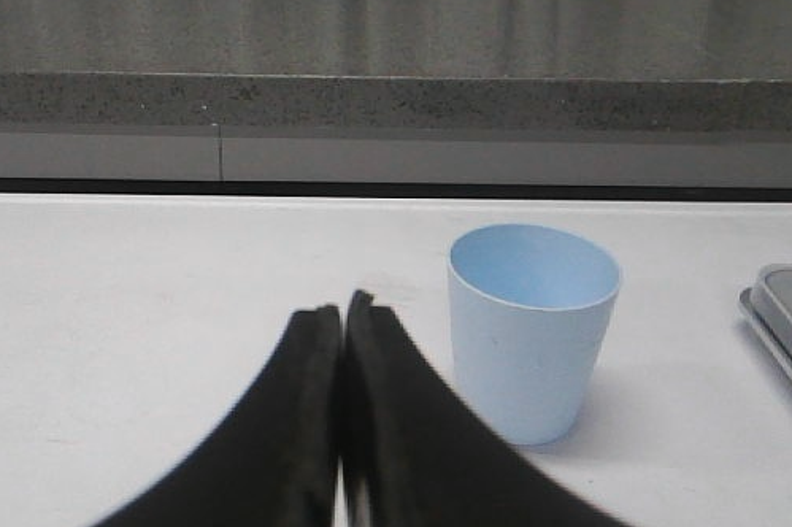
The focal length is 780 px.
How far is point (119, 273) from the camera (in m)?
0.49
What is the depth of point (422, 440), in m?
0.08
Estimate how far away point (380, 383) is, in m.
0.09
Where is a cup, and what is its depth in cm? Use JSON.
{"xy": [532, 286], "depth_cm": 39.2}
